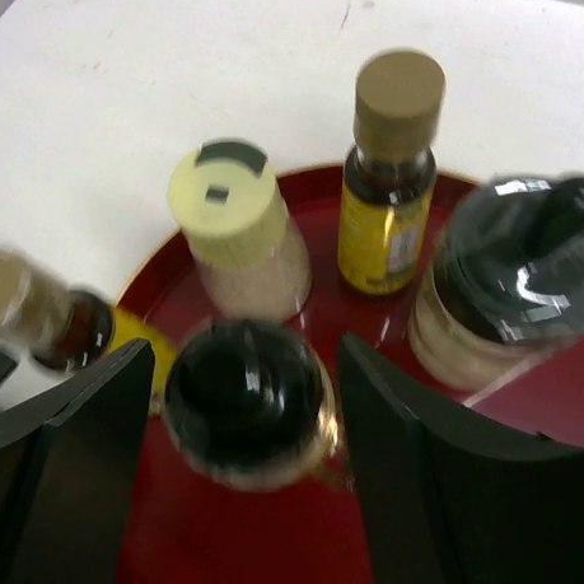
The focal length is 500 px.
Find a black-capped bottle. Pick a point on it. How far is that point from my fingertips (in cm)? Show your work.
Where the fingertips would meet: at (243, 348), depth: about 14.9 cm
Black-capped bottle: at (248, 400), depth: about 14.5 cm
Forward = object depth - fingertip depth = 14.5 - 14.9 = -0.4 cm
Right of the fingertips: about 0.2 cm
Down from the fingertips: about 1.5 cm
Distance = sqrt(forward^2 + right^2 + down^2) = sqrt((-0.4)^2 + 0.2^2 + 1.5^2) = 1.6 cm
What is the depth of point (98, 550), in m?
0.10
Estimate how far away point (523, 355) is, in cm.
19.1
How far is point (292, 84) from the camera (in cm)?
36.3
